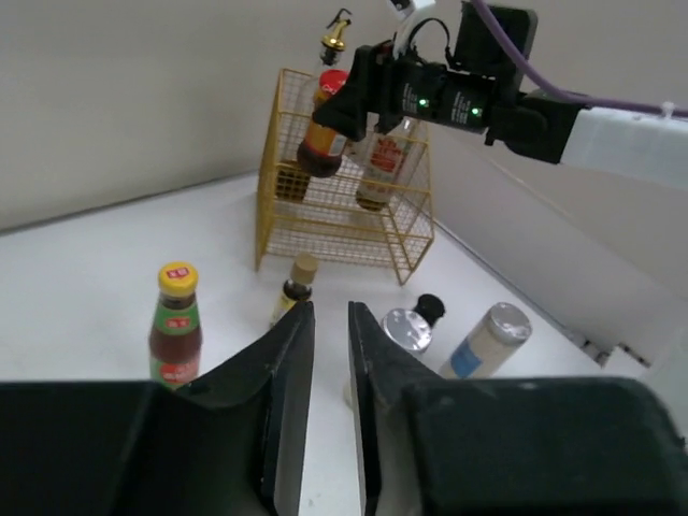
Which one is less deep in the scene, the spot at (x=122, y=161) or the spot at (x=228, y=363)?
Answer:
The spot at (x=228, y=363)
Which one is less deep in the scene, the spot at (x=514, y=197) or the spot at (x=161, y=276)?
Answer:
The spot at (x=161, y=276)
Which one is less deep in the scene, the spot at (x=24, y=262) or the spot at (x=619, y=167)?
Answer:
The spot at (x=619, y=167)
